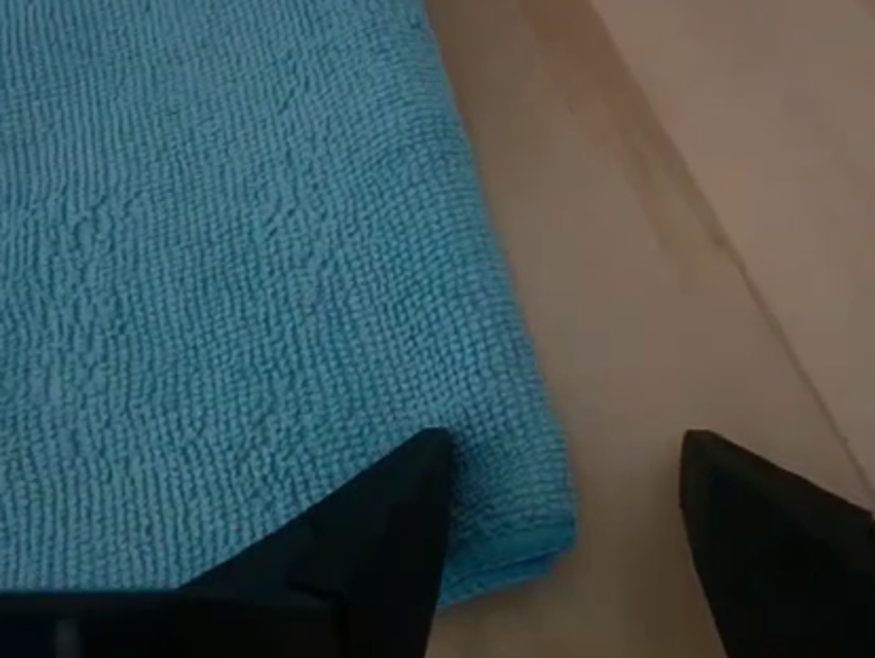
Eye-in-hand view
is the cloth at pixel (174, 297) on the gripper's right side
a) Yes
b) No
b
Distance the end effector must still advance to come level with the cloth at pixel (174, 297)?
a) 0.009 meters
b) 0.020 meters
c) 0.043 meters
b
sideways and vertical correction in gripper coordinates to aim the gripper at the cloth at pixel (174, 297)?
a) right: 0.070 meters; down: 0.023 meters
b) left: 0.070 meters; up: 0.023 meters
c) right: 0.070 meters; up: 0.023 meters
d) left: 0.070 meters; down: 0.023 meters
b
